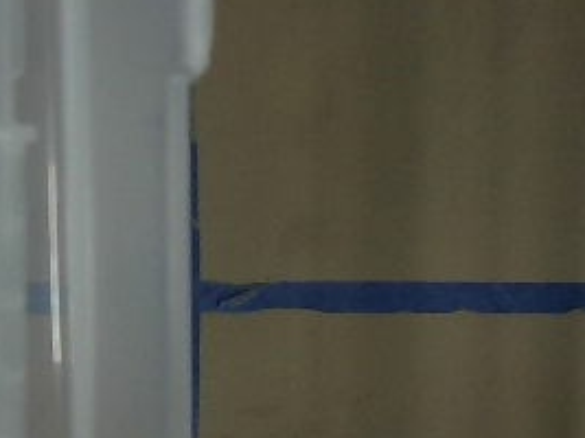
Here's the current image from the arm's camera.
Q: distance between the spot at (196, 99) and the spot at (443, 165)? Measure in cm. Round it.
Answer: 8 centimeters
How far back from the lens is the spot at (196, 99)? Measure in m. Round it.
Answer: 0.30 meters
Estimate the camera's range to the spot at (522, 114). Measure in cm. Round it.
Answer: 31 centimeters
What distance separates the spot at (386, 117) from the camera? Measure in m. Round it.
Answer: 0.31 meters
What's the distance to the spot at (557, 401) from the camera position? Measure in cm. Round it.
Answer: 33 centimeters
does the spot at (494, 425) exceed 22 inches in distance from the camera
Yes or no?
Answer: No
